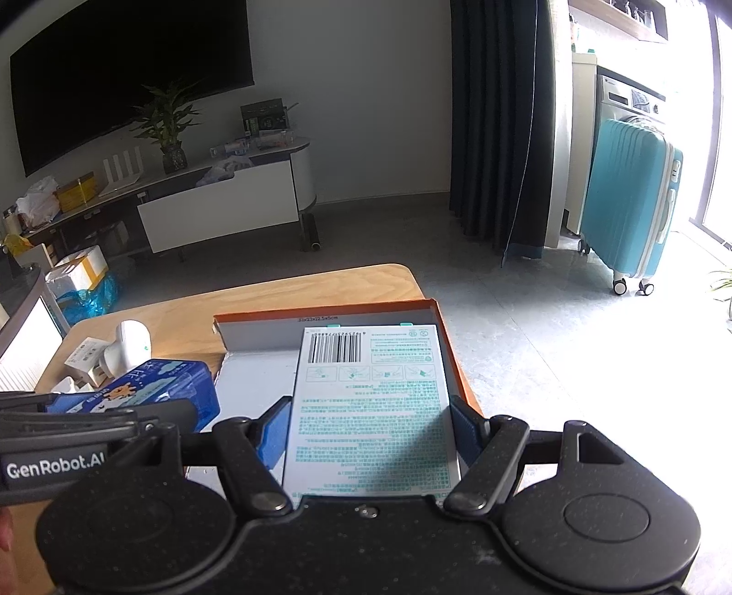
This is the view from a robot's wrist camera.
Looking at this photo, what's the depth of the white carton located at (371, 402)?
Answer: 4.9 inches
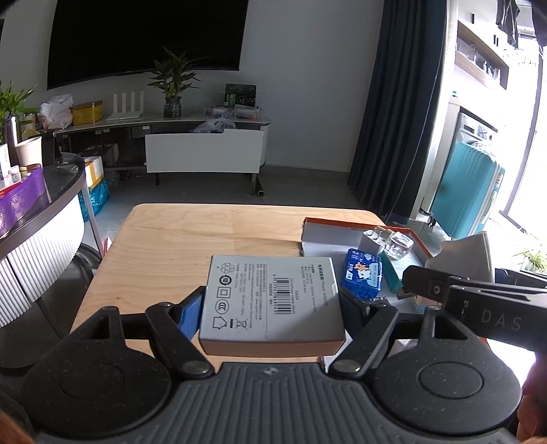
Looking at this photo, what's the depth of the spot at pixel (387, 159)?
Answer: 51.1 inches
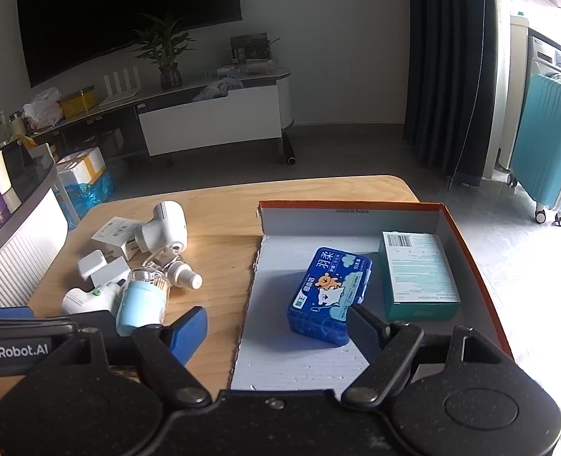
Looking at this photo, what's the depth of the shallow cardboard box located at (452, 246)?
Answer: 10.7 inches
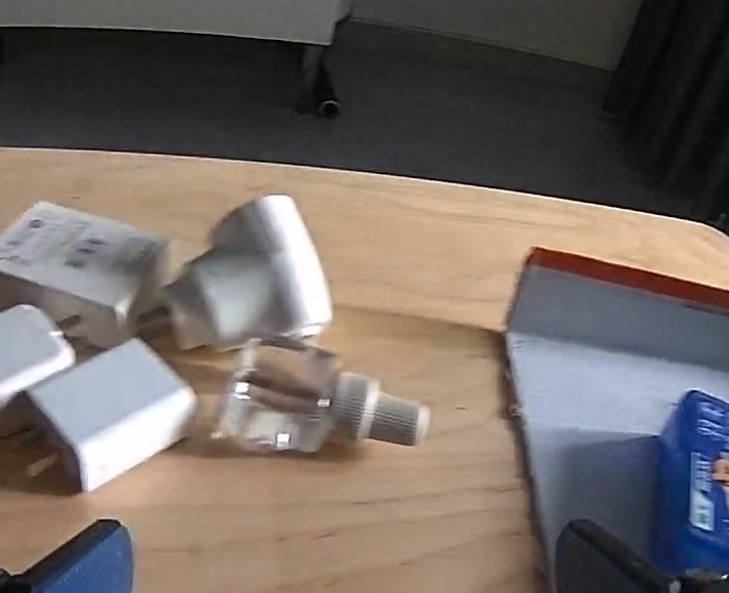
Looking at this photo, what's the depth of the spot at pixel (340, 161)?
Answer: 48.3 inches
